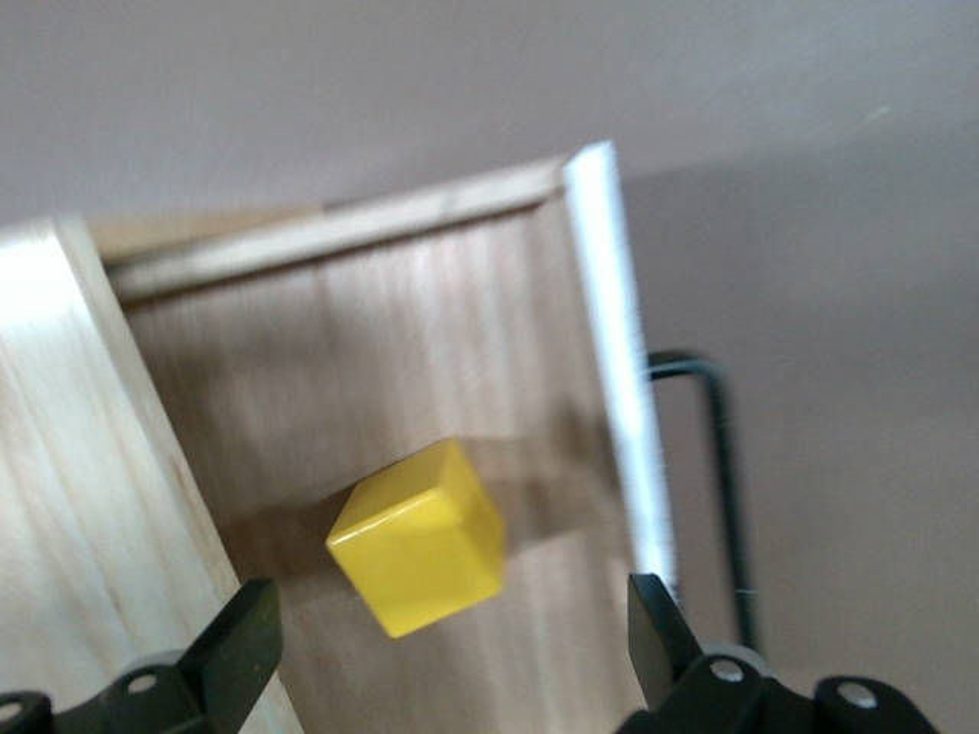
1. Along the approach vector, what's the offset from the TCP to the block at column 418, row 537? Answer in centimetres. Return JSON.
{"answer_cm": 4.6}
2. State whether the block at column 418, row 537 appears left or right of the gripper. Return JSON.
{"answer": "left"}
